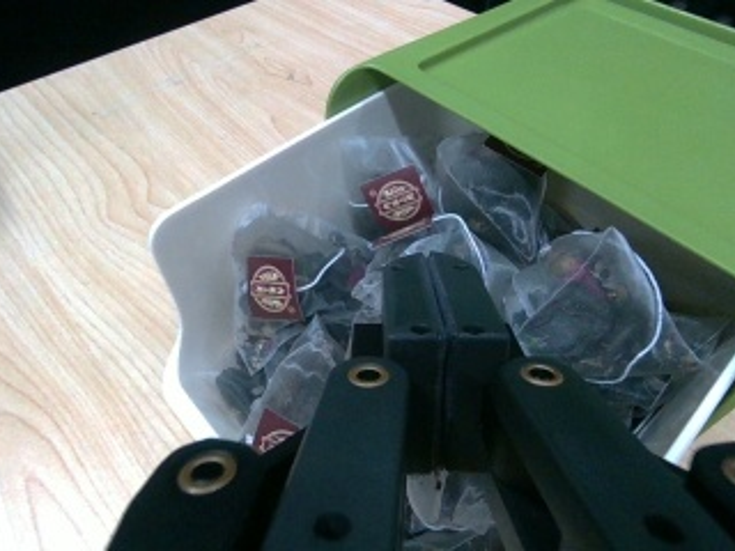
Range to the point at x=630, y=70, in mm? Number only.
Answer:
171
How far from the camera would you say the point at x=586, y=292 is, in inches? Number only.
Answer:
5.1
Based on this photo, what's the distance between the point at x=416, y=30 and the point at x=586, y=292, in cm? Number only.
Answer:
40.0
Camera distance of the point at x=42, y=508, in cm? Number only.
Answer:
20.1
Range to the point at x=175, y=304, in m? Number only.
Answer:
0.161
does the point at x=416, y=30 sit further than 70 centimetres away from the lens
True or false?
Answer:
False
